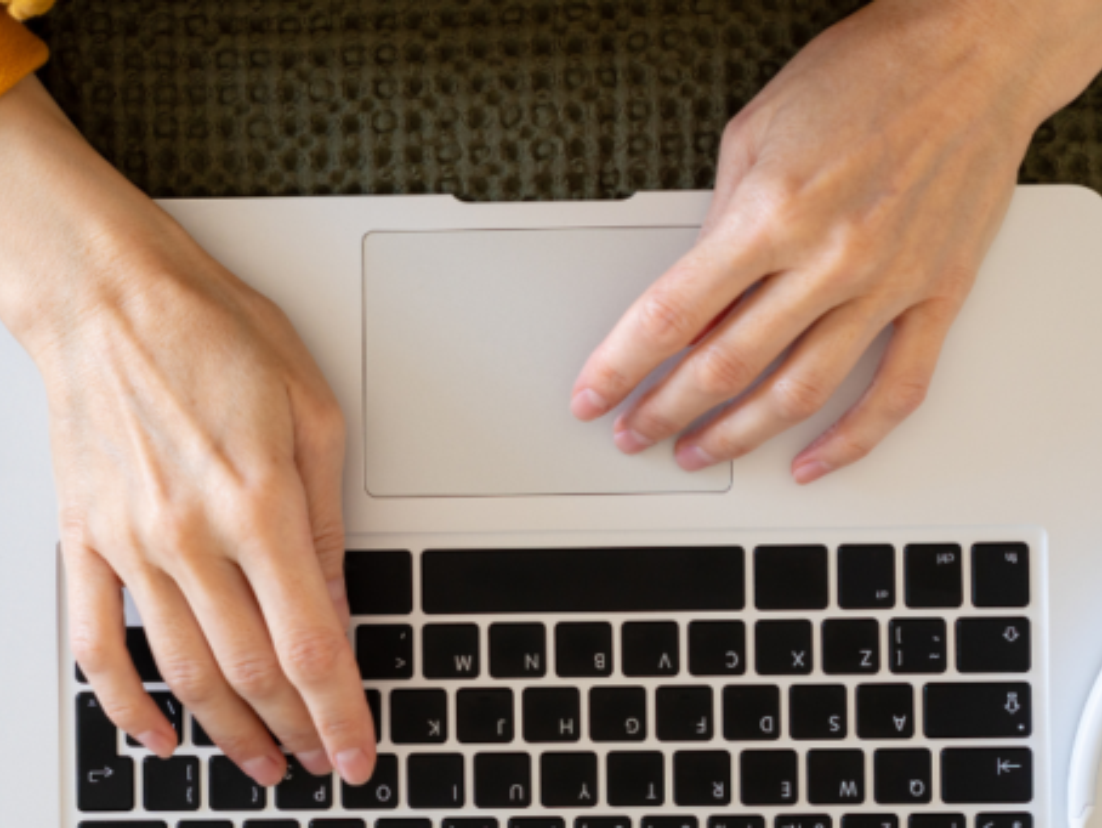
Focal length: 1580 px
(1) Is the gap between the camera and the spacebar key at (583,581) smaller than 200 mm? Reply YES or NO.
Solution: NO.
(2) Please report the distance between the lens and the point at (896,350). Answer in millimeters.
Solution: 442 mm.
(3) Can you tell how far the point at (141,494) is from the camera? Answer in millimeters.
Solution: 434 mm.
(4) Where along the depth axis is the point at (384,297), counting from the camera? Answer in millimeters.
Solution: 453 mm.
(5) What distance is the point at (112,287) from the camera at? Answer in millimeters.
Solution: 439 mm.
(6) What's the distance between the point at (141,494) and the spacebar key at (583,581)? Answer in millimeters.
Solution: 127 mm.
